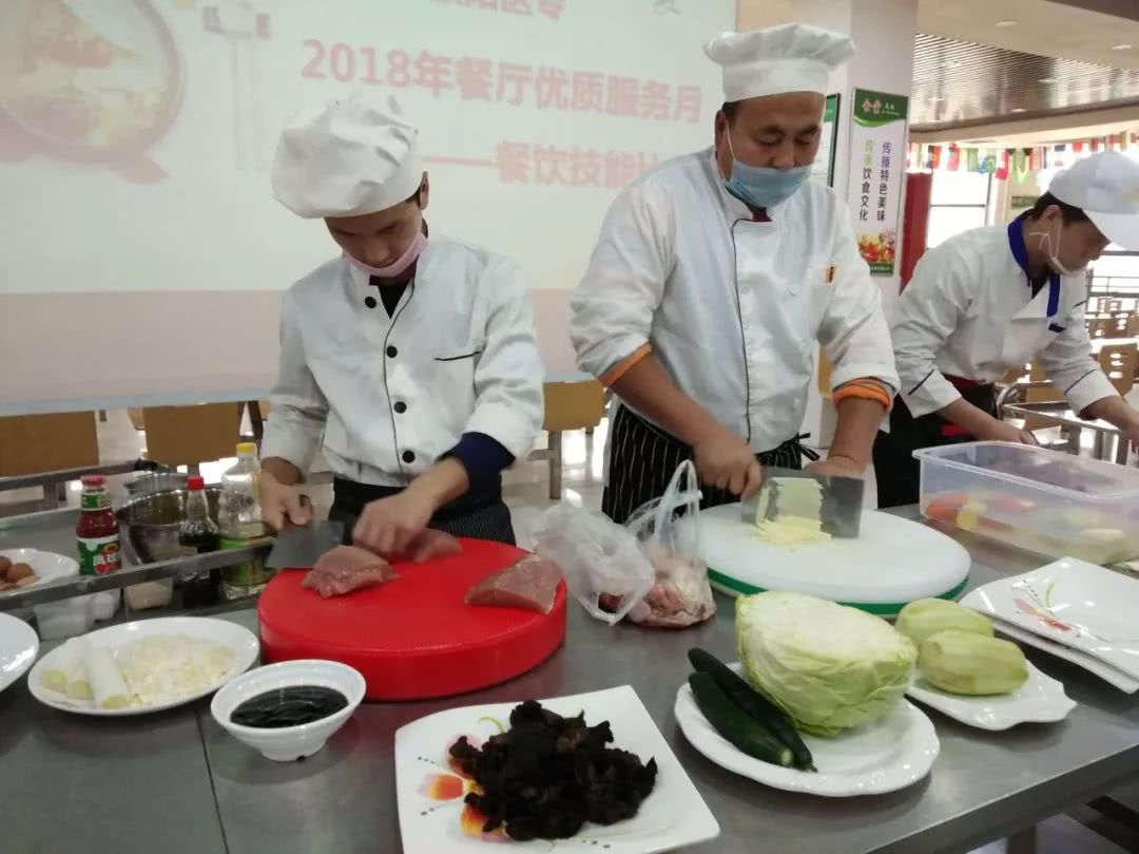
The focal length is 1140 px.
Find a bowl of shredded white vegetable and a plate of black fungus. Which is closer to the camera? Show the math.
Bowl of shredded white vegetable: at (142, 665), depth ≈ 123.4 cm
Plate of black fungus: at (545, 779), depth ≈ 98.5 cm
Compare the depths: 98.5 < 123.4
Closer: plate of black fungus
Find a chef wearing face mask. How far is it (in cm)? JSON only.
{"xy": [735, 290], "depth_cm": 192.4}
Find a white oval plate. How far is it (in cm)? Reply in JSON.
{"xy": [834, 757], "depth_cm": 109.2}
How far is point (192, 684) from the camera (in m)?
1.218
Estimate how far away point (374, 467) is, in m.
1.763
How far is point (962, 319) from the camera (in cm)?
253.6
